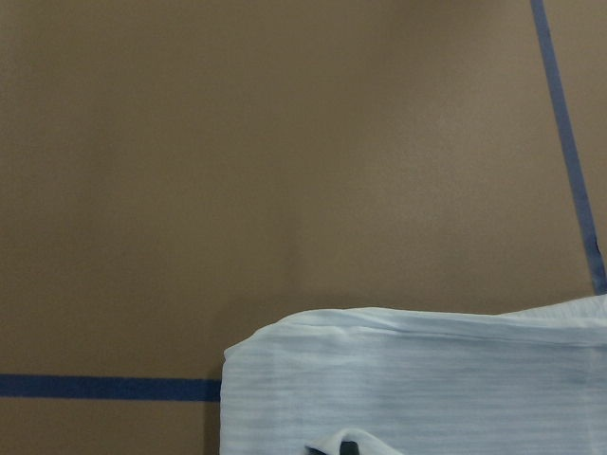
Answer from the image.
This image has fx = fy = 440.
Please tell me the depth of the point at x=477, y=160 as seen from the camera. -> 27.4 cm
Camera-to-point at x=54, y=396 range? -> 20.6 cm
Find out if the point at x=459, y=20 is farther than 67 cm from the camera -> nope
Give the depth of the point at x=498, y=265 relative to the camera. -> 25.1 cm
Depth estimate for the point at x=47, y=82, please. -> 26.2 cm
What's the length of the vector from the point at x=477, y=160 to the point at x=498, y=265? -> 6.7 cm
